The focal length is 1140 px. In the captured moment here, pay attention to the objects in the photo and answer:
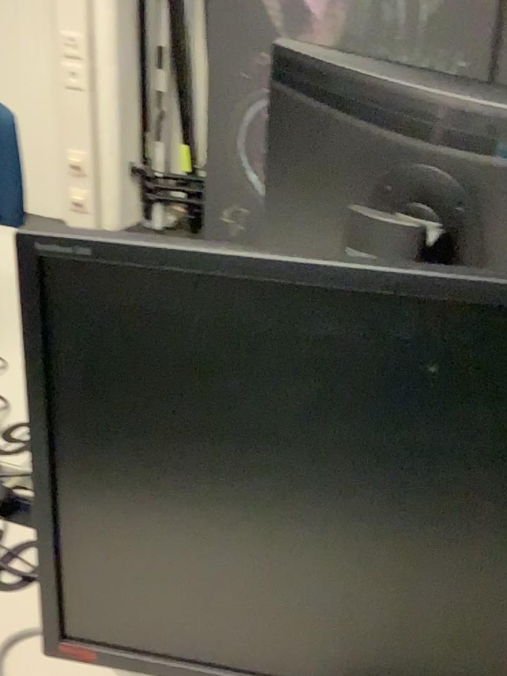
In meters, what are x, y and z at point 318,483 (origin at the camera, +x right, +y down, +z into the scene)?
(0.05, 0.10, 0.81)

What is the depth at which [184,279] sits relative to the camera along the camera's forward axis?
0.78 metres

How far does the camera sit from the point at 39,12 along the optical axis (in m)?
4.30

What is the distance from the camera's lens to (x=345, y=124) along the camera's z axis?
140cm

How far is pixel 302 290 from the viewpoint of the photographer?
764 millimetres

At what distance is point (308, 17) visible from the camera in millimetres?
3942

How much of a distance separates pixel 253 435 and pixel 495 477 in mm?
172

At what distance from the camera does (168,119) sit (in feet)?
14.5

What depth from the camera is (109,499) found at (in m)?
0.86

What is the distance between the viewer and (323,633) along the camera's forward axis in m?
0.85

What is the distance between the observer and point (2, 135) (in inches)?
91.8

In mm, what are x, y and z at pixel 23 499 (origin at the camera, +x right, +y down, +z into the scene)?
(-279, 196, 1370)

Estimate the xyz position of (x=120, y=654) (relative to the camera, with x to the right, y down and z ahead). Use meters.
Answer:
(-0.12, 0.30, 1.04)
